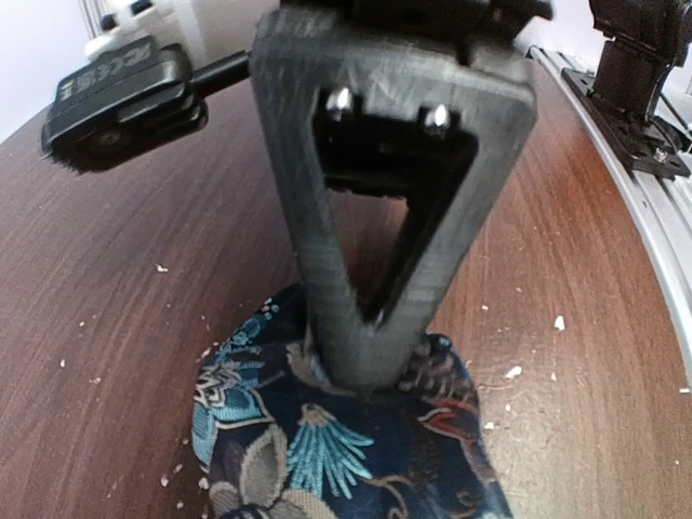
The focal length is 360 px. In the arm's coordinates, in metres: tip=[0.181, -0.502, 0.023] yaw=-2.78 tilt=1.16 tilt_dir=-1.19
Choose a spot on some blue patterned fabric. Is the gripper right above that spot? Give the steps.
Blue patterned fabric: at (289, 446)
Going straight down, the gripper lands at: (359, 459)
Gap right in the image ~ -0.013 m
Gap up in the image ~ -0.004 m
Image right, in the arm's axes = (cos(yaw), sin(yaw)) = (cos(-2.78), sin(-2.78)) = (-0.935, -0.354)
Image up, in the arm's axes = (-sin(yaw), cos(yaw)) = (0.354, -0.935)
Move = gap right * image right + gap up * image up = -0.013 * (-0.935, -0.354) + (-0.004) * (0.354, -0.935) = (0.011, 0.008) m
Target = tip + move = (0.181, -0.502) + (0.011, 0.008) = (0.192, -0.494) m
Length of the move = sqrt(0.011**2 + 0.008**2) = 0.014 m
Lined up (within 0.02 m)? 0.014 < 0.02, so yes
